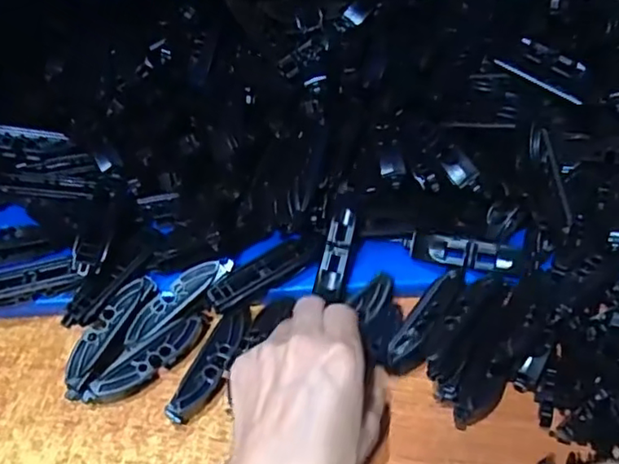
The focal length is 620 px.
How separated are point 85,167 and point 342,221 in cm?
19.7

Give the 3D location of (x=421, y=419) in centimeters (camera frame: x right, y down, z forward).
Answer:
(6.5, 10.8, 35.6)

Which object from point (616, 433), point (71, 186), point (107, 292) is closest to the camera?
point (616, 433)

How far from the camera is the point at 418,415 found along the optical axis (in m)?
0.357

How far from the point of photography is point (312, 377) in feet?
0.945

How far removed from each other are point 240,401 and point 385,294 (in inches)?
4.91

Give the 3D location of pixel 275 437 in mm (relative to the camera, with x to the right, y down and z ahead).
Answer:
(-15, 93, 280)

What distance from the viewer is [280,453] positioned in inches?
10.85

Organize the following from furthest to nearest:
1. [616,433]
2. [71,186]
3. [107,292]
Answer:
[71,186] > [107,292] > [616,433]

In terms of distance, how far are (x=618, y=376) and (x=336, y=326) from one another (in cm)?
16.6

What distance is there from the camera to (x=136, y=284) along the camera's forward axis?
380mm

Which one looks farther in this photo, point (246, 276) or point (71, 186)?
point (71, 186)

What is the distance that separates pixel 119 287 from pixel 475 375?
21.8 cm

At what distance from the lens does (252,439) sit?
11.16 inches

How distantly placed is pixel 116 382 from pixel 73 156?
0.582ft

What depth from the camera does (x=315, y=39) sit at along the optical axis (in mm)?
467

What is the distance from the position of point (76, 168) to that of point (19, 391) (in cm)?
16.1

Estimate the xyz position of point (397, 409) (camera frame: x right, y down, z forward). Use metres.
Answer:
(0.051, 0.104, 0.360)

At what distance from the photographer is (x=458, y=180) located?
370 millimetres

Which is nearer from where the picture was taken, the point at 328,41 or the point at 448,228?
the point at 448,228

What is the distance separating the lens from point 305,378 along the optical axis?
0.289 metres

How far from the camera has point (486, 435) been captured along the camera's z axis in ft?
1.142

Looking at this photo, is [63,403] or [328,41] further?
[328,41]
